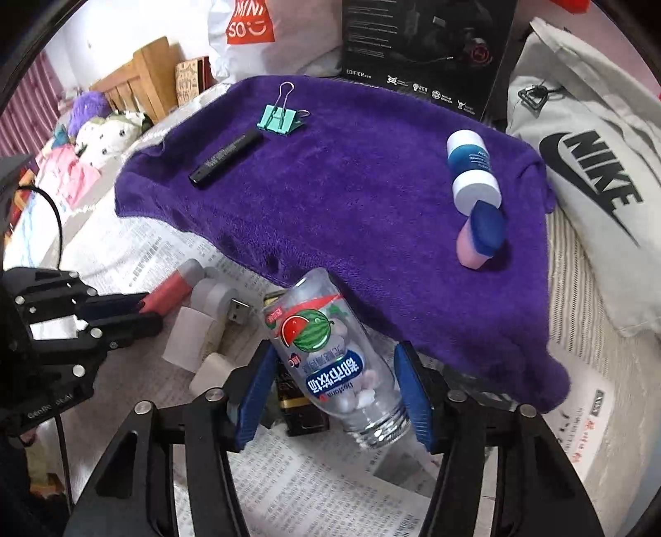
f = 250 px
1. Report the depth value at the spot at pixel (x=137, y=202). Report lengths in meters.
0.166 meters
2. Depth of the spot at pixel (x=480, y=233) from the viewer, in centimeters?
12.2 centimeters
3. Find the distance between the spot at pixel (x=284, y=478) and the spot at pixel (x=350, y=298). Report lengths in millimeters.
102 millimeters
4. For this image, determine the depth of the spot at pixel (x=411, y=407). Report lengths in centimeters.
8.3 centimeters
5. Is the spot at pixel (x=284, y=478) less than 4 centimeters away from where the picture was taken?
Nope
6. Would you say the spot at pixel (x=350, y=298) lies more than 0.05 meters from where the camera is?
Yep
